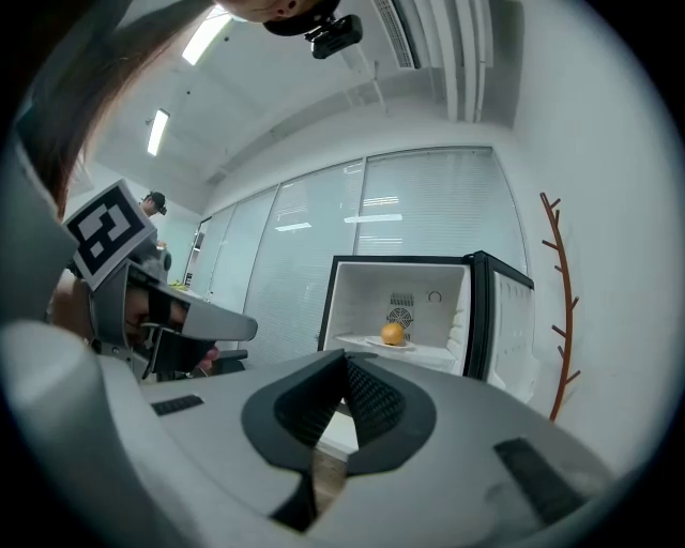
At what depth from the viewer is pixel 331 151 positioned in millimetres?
1474

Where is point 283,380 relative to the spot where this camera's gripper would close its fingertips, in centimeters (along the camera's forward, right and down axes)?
(-4.1, -2.2, -0.1)

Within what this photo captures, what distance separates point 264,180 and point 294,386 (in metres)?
2.554

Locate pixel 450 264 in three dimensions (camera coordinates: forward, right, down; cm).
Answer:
(36.4, 26.9, -1.7)

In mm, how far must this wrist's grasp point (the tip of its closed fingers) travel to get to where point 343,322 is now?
441

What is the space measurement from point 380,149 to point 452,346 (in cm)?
151.8

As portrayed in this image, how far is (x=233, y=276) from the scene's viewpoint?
1.707 meters

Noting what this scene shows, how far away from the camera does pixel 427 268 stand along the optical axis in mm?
399

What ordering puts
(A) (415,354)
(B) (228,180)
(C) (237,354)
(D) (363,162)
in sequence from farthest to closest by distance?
(B) (228,180)
(D) (363,162)
(C) (237,354)
(A) (415,354)

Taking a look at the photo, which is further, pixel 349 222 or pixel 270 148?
pixel 270 148

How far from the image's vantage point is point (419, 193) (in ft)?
3.216

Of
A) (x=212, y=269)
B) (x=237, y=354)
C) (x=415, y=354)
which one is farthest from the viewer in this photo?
(x=212, y=269)

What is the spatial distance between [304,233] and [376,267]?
1.011m

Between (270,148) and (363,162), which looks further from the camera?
(270,148)

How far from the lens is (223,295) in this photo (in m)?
1.743

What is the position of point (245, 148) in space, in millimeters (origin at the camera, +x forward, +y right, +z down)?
(2240, -1776, -2250)

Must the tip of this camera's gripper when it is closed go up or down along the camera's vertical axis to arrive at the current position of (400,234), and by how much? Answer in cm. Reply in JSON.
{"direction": "up", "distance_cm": 28.5}

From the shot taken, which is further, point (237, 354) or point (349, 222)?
point (349, 222)

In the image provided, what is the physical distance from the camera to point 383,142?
119.9 cm

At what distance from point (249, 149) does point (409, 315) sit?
11.604 feet

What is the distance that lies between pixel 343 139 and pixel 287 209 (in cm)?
96.9

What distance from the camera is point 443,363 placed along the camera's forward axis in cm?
38.5

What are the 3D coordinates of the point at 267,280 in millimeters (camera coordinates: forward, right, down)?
(1391, -696, 83)

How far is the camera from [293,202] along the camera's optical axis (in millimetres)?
1515

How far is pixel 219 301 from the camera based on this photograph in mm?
1760

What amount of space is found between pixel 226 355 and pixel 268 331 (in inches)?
26.39

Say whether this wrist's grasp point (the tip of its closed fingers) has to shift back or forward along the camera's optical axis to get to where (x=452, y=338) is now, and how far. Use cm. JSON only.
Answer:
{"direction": "forward", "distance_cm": 29.6}
